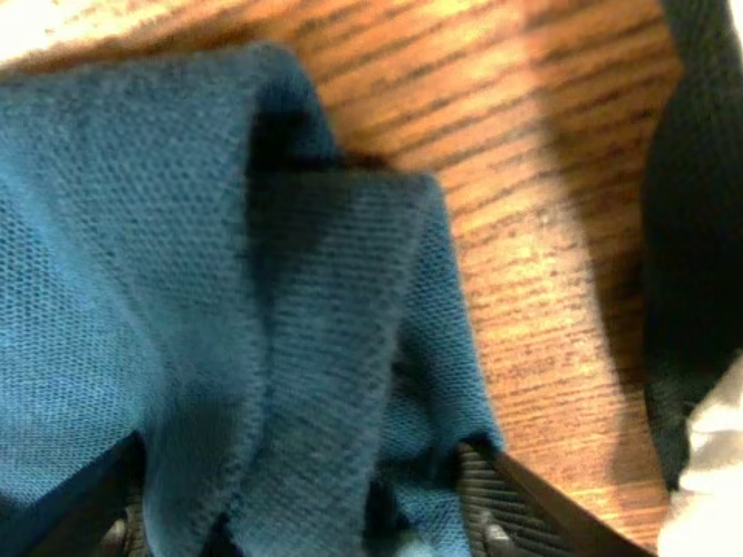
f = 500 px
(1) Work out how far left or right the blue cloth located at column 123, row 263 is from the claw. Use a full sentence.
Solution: Lining my fingers up with the blue cloth located at column 123, row 263 takes a sideways move of 2.3 centimeters to the left.
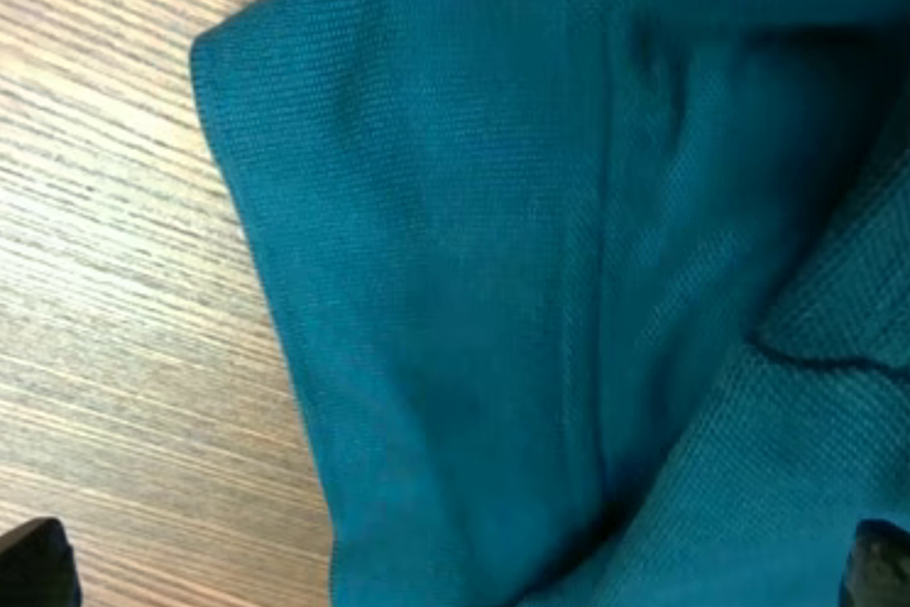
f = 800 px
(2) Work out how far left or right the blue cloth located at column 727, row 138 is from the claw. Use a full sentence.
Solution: Lining my fingers up with the blue cloth located at column 727, row 138 takes a sideways move of 4.8 centimeters to the right.
